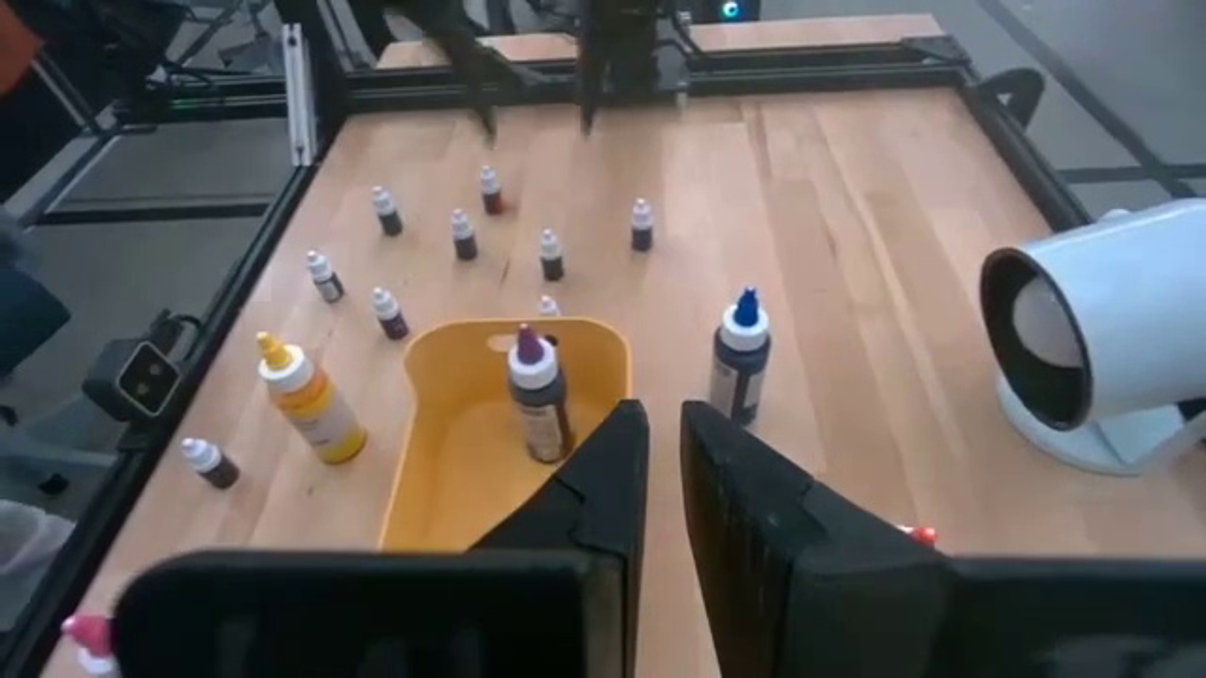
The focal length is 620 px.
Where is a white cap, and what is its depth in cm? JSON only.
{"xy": [462, 228], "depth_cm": 53.8}
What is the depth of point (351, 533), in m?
0.393
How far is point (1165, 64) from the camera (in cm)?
236.2
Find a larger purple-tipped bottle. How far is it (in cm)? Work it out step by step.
Pixel: (537, 379)
Edge pixels: (515, 400), (565, 385)
Apparent span = sqrt((565 - 515)^2 + (400 - 385)^2) = 52 px
Actual span ≈ 3.1 cm
Depth = focal length * actual span / apparent span = 620 * 3.1 / 52 = 37.0 cm
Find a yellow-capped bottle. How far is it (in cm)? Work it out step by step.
Pixel: (308, 398)
Edge pixels: (285, 413), (326, 377)
Apparent span = sqrt((326 - 285)^2 + (413 - 377)^2) = 55 px
Actual span ≈ 3.2 cm
Depth = focal length * actual span / apparent span = 620 * 3.2 / 55 = 36.1 cm
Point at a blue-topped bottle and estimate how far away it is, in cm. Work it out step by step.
Pixel: (743, 332)
Edge pixels: (715, 352), (767, 357)
Apparent span = sqrt((767 - 715)^2 + (357 - 352)^2) = 52 px
Actual span ≈ 3.2 cm
Depth = focal length * actual span / apparent span = 620 * 3.2 / 52 = 38.2 cm
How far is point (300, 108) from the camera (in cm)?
68.3
